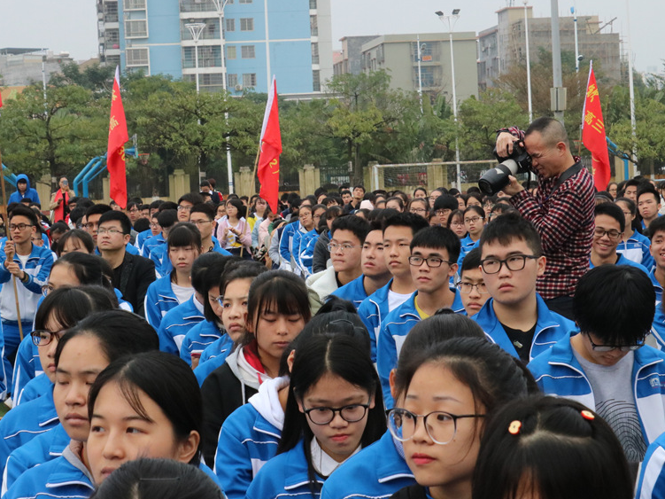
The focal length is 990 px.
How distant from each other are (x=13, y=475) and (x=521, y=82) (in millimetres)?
51996

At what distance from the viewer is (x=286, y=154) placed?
3872cm

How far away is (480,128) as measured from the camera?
39068 mm

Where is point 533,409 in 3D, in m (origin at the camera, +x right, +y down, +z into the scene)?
(0.42, 0.33, 2.05)

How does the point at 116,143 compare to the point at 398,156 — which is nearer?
the point at 116,143

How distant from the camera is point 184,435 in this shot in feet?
9.42

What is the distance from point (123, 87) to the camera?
57597mm

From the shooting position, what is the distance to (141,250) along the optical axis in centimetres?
1137

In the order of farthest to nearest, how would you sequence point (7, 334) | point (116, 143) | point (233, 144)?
point (233, 144), point (116, 143), point (7, 334)

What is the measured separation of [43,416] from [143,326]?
566mm

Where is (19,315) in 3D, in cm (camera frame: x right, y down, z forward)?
(-230, 48, 740)

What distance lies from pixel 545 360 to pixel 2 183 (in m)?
5.02

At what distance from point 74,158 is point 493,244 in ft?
110

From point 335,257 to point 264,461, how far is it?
3667 mm

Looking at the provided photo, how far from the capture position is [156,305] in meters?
6.96

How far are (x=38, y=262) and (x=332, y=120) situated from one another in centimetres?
3034

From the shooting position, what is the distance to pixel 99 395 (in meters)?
2.83

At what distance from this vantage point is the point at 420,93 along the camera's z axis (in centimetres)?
6107

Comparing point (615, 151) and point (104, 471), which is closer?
point (104, 471)

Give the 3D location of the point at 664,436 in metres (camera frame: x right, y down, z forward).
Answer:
(0.96, 0.54, 2.87)

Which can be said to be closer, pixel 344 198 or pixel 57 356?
pixel 57 356

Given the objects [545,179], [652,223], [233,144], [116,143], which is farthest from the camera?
[233,144]

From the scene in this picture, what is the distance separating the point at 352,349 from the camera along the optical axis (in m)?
3.12
